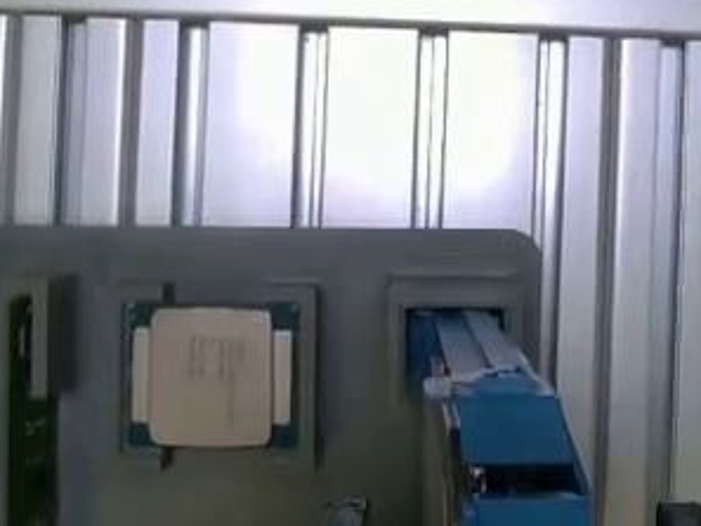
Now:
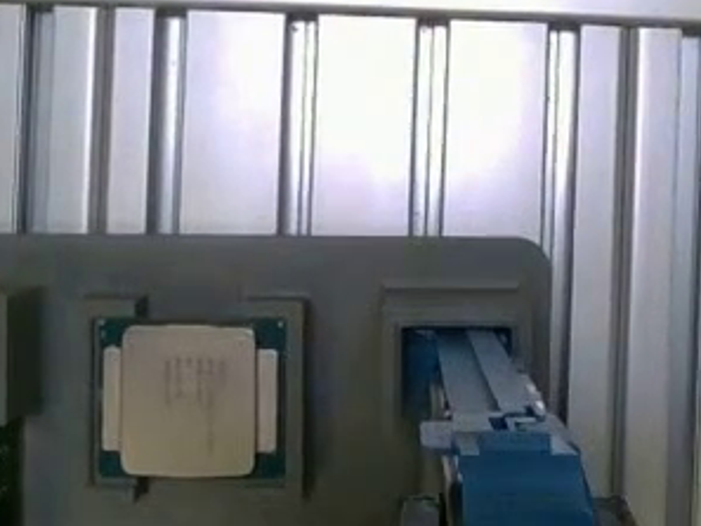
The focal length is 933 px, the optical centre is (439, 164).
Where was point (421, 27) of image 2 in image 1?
[422, 37]
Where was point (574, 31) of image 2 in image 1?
[563, 42]
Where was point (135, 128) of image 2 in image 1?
[162, 129]
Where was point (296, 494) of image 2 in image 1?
[308, 462]
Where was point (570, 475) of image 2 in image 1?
[551, 411]
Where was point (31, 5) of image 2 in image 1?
[65, 17]
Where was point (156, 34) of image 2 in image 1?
[181, 43]
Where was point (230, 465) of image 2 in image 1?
[248, 436]
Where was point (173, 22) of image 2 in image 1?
[196, 32]
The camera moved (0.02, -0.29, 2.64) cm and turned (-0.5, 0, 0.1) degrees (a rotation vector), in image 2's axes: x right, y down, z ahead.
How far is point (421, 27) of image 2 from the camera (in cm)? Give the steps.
Match in image 1: (422, 37)
Lens distortion: small
Without the rotation = (422, 37) rotated by (0.5, 0, -0.1) degrees = (422, 29)
Disparity in y = 29 - 27 = 2 px, too small to triangulate
Depth ≈ 28.1 cm
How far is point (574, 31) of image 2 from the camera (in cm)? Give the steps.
Match in image 1: (563, 42)
Lens distortion: small
Without the rotation = (563, 42) rotated by (0.5, 0, -0.1) degrees = (563, 33)
Disparity in x = 563 - 574 = -11 px
Pixels from centre = 563 - 439 = 124 px
Depth = (focal length × move right - pixels from centre × move ahead) / disparity = (933 × 0.02 - 124 × 2.64) / (-11) = (18.66 - 327.36) / (-11) = -308.7 / (-11) = 28.1 cm
